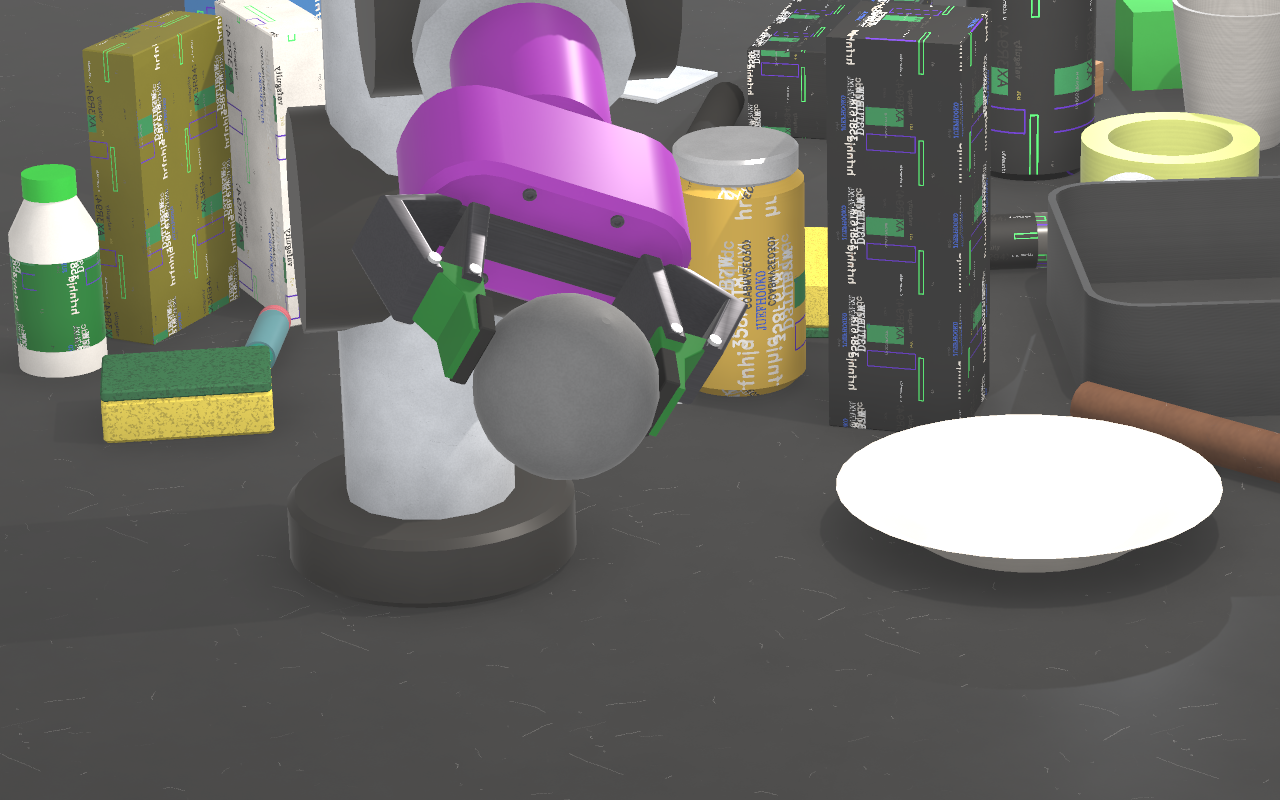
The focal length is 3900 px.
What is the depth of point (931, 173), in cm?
201.2
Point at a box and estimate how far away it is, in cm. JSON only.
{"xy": [908, 214], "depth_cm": 202.4}
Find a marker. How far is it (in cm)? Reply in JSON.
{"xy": [270, 330], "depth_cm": 219.1}
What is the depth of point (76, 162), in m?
2.560
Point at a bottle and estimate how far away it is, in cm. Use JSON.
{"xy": [56, 277], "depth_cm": 215.9}
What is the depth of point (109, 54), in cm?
217.1
